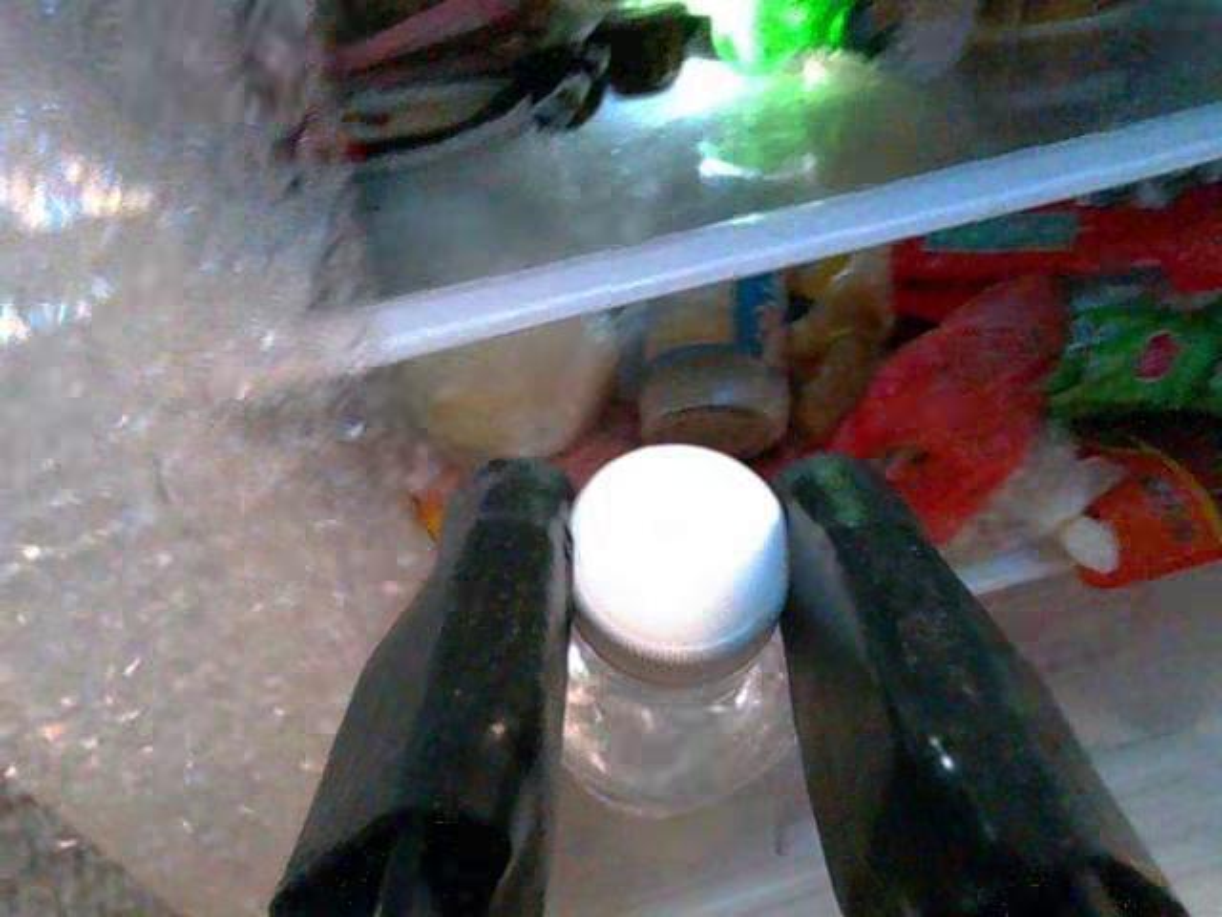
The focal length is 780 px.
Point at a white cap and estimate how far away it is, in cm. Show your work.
Location: (680, 568)
Edge pixels: (675, 445), (685, 683)
Span in the image = sqrt((685 - 675)^2 + (683 - 445)^2) = 238 px
Real span ≈ 2.7 cm
Depth = focal length * real span / span in the image = 780 * 2.7 / 238 = 8.8 cm
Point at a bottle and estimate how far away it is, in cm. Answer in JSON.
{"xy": [676, 717], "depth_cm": 10.8}
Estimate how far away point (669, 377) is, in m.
0.40
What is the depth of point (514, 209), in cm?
39.6
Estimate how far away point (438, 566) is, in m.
0.07
